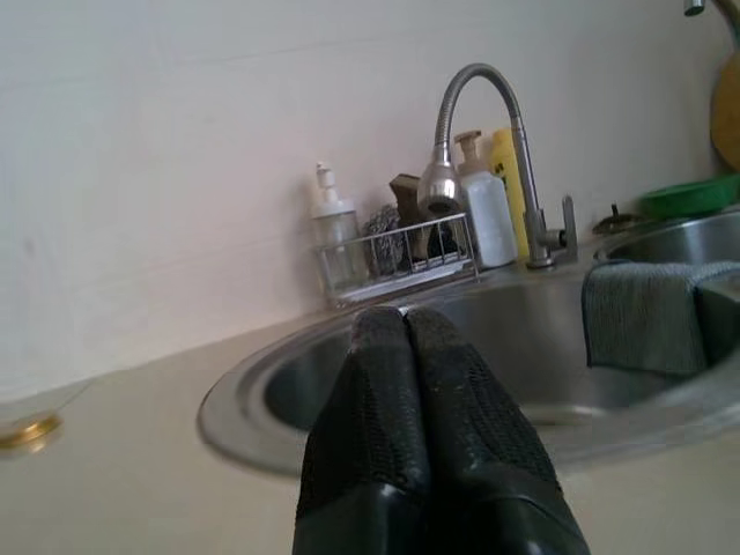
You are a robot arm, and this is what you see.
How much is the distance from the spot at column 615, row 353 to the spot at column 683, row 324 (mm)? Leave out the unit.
92

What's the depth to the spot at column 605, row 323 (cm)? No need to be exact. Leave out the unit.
47

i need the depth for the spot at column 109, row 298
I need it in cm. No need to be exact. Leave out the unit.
56

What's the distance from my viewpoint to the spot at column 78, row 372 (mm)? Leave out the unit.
558

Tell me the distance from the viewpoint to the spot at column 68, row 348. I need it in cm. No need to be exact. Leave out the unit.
55

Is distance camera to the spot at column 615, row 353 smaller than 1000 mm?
Yes.

